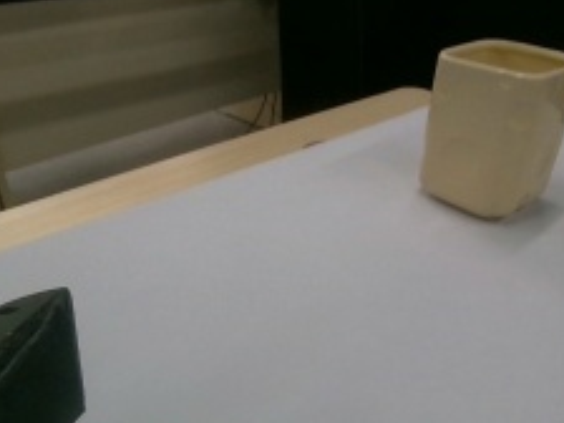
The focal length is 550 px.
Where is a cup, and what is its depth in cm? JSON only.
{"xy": [507, 81], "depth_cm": 35.0}
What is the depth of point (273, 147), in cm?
56.1
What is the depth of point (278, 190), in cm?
44.7
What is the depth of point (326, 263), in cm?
36.3
